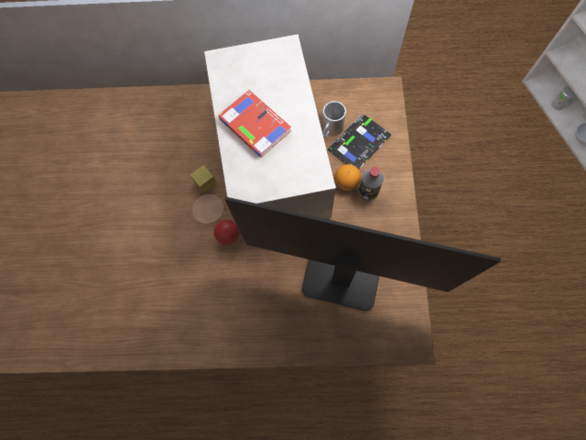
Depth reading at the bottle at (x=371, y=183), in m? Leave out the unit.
1.33

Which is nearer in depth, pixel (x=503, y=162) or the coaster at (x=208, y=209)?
coaster at (x=208, y=209)

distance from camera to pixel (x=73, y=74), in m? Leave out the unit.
1.74

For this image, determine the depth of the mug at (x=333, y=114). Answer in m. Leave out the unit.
1.51

